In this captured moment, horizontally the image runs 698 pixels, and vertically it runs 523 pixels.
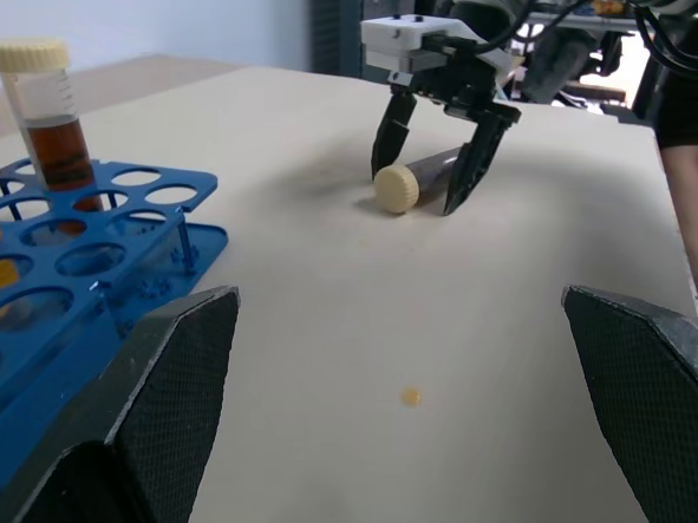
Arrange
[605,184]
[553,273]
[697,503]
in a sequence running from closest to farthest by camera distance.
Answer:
[697,503] < [553,273] < [605,184]

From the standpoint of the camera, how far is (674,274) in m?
0.272

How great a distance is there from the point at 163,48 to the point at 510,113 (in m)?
0.728

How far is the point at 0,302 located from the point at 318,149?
1.012ft

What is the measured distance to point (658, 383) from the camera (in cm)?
6.8

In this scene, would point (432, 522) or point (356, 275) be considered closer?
point (432, 522)

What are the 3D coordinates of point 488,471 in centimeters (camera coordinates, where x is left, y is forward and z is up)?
(-5.0, 16.2, -7.5)

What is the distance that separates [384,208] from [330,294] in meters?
0.111

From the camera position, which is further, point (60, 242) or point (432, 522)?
point (60, 242)

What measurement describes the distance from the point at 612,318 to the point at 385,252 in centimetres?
20.8

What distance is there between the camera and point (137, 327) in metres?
0.076

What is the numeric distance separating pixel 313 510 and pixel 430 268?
0.515ft

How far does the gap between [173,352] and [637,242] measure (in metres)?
0.321

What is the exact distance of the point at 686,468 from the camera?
0.204ft

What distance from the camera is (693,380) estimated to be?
0.061 m

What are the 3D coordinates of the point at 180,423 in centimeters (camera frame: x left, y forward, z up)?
(2.6, 7.2, -2.5)

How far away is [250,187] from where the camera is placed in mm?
366

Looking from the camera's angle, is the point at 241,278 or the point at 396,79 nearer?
the point at 241,278

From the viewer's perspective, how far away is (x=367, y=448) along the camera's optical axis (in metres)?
0.171

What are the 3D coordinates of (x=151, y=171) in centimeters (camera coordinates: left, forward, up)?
(12.2, 28.9, 5.6)

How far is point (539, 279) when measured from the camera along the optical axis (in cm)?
26.5

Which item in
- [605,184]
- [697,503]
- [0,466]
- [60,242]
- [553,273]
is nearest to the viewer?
[697,503]

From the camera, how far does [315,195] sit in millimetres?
356
